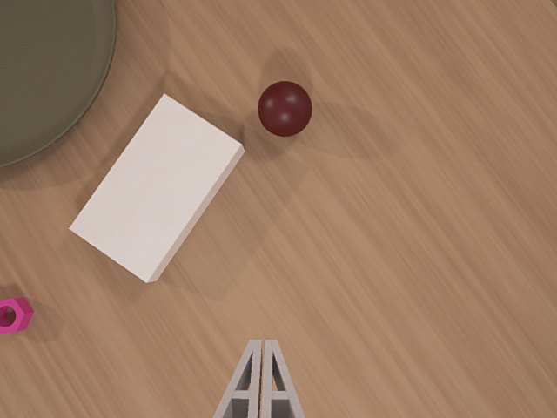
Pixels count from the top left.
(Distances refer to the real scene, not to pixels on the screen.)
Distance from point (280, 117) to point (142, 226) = 0.133 meters
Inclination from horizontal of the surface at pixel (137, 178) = 0°
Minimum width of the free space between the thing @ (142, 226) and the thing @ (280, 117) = 0.022 meters
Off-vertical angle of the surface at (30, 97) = 90°
